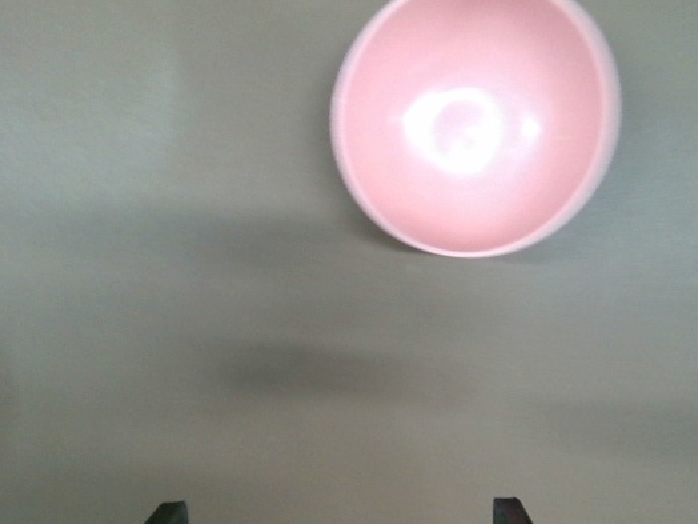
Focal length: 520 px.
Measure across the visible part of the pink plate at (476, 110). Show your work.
Physical span ≈ 13.7 cm
Edges: (331, 126), (617, 126)
Span in pixels = 617 - 331 = 286 px
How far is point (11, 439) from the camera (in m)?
0.36
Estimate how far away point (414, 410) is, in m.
0.33
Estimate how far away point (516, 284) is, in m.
0.31
